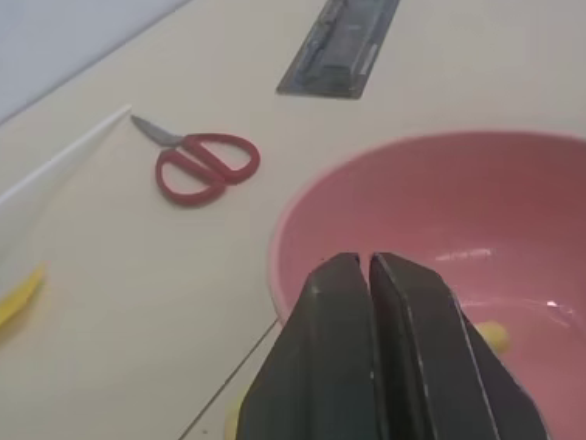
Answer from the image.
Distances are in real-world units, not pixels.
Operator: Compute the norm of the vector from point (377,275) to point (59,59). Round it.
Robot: 26 inches
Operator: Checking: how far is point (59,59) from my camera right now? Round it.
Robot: 26 inches
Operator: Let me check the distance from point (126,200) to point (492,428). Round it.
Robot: 19 inches
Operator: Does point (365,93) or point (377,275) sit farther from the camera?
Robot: point (365,93)
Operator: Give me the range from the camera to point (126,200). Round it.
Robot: 20 inches
